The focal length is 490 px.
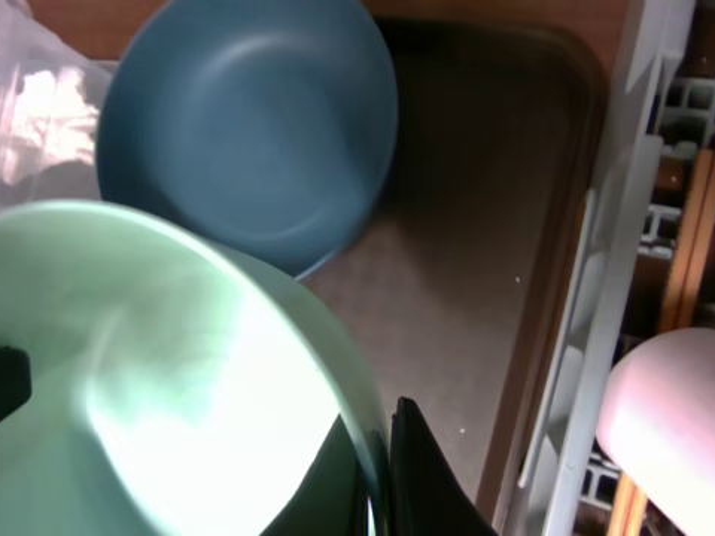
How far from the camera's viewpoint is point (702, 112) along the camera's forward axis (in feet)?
0.76

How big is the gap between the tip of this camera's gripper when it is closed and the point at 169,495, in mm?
86

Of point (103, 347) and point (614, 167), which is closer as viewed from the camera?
point (103, 347)

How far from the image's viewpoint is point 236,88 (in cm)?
33.9

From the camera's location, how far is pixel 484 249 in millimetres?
276

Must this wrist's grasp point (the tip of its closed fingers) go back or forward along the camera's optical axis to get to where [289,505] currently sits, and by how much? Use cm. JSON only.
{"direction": "back", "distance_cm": 3.3}

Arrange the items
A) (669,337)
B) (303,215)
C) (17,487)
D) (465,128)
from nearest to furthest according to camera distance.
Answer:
(17,487), (669,337), (465,128), (303,215)

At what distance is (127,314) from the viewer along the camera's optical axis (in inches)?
5.85

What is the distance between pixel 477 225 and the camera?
0.914ft

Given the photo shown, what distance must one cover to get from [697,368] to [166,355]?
0.620ft

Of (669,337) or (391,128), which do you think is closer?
(669,337)

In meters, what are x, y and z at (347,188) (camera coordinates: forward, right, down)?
(0.301, -0.006, -0.049)

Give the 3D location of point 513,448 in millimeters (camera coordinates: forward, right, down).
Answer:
(251, 82, 95)

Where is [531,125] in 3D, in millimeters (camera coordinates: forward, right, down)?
(274, 100, -82)

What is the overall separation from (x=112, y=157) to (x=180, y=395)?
231 millimetres

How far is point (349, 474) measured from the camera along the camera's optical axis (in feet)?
0.23

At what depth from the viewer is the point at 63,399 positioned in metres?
0.15

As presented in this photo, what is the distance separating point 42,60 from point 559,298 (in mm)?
368

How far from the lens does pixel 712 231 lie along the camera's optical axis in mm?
236

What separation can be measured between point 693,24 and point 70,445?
0.34 meters

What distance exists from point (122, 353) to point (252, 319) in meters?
0.05

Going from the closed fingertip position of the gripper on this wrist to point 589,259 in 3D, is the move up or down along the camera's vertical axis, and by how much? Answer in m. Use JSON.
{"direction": "up", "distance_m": 0.038}

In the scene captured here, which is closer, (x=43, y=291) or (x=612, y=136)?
(x=43, y=291)

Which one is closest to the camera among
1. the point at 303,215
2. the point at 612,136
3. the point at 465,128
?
the point at 612,136

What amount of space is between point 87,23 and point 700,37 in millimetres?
438

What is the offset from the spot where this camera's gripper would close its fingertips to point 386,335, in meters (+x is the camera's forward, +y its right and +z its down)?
(0.195, 0.016, 0.006)

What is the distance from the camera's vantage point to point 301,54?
323mm
